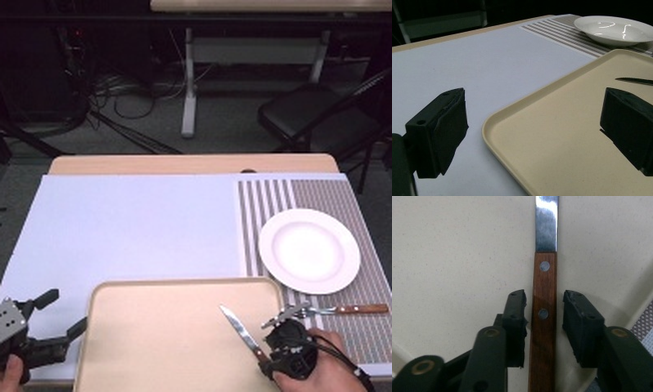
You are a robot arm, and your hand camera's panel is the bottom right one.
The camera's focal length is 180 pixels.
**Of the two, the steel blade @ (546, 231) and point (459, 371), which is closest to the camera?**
Point (459, 371).

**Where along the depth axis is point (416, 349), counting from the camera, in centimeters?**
13.3 cm.

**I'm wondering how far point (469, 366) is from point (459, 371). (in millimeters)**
13 mm.

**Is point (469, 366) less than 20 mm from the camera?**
No.

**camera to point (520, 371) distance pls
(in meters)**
0.108 m.

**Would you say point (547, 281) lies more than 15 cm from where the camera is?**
No.

